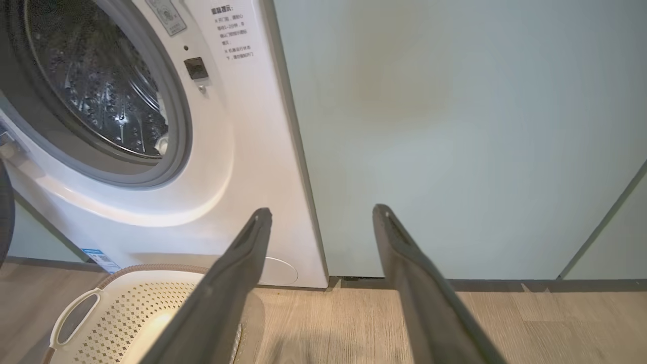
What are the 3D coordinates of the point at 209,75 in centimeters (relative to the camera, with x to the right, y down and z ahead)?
(-13.3, -12.5, 28.4)

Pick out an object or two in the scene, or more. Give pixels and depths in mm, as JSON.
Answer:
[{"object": "pale green cabinet", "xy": [455, 127], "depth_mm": 270}, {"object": "washing machine", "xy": [237, 152], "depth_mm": 327}, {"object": "basket", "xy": [127, 303], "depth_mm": 513}]

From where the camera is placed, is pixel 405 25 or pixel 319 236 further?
pixel 319 236

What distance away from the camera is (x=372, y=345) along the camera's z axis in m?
0.461

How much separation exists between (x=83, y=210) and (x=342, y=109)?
542mm

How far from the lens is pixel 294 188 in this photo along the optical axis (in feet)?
1.171

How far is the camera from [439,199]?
0.338 m

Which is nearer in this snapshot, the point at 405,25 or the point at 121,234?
the point at 405,25

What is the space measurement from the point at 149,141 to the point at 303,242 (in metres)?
0.394

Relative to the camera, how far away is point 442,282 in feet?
0.228

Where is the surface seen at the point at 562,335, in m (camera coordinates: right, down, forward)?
(0.437, 0.280, 0.425)

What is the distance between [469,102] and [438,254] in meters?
0.262

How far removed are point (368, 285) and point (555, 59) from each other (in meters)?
0.498

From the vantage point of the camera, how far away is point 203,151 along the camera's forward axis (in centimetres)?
35.8

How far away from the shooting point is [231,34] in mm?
237

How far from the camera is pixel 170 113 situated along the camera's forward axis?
322 millimetres

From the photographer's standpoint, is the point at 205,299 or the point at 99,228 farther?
the point at 99,228

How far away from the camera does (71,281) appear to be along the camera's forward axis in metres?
0.677
